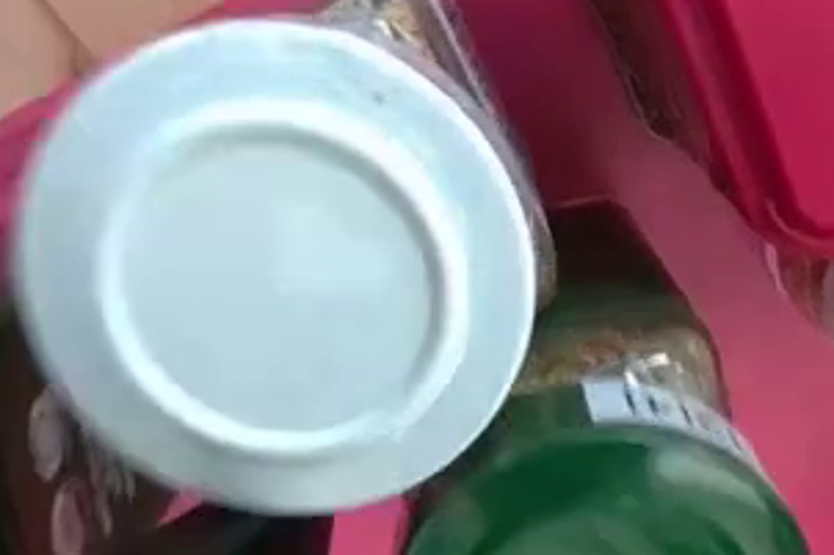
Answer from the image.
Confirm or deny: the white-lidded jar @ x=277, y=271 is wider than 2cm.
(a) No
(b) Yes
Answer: b
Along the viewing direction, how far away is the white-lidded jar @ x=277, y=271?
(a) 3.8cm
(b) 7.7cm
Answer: b
